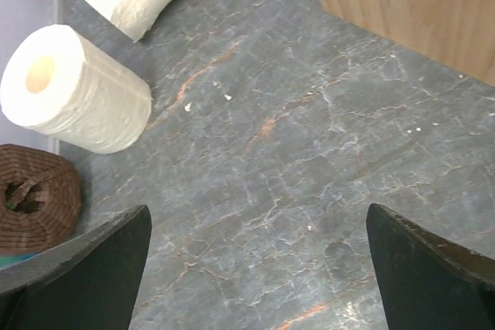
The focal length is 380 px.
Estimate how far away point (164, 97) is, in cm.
41.6
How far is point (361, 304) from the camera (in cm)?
29.3
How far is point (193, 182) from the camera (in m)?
0.375
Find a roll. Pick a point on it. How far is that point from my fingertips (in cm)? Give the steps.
Where the fingertips would meet: at (258, 214), depth ≈ 14.9 cm
Roll: at (74, 96), depth ≈ 32.9 cm
Ahead = object depth - fingertip depth = 32.9 - 14.9 = 18.0 cm
Right of the fingertips ≈ -16.4 cm
Down from the fingertips ≈ -8.1 cm
Distance = √(ahead² + right² + down²) = √(18.0² + (-16.4)² + (-8.1)²) = 25.7 cm
